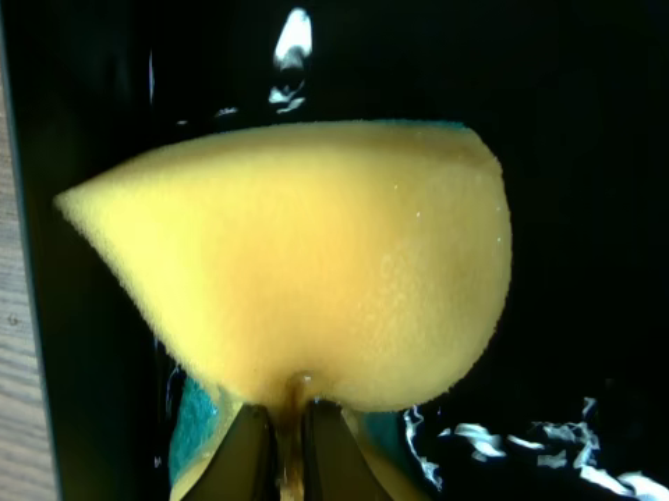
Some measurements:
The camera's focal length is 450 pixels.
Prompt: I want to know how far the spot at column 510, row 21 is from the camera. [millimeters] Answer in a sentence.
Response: The spot at column 510, row 21 sits 90 mm from the camera.

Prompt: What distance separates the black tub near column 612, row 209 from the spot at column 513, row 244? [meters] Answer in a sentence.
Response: The vector from the black tub near column 612, row 209 to the spot at column 513, row 244 has a length of 0.020 m.

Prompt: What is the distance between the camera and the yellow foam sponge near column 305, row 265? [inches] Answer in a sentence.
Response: Looking through the camera, the yellow foam sponge near column 305, row 265 is about 3.1 in away.

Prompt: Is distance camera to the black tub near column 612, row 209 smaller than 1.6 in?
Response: no

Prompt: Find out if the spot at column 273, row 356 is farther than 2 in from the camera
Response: yes

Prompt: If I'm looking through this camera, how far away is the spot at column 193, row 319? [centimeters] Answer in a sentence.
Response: Measured from the camera, the spot at column 193, row 319 is 8.1 cm away.

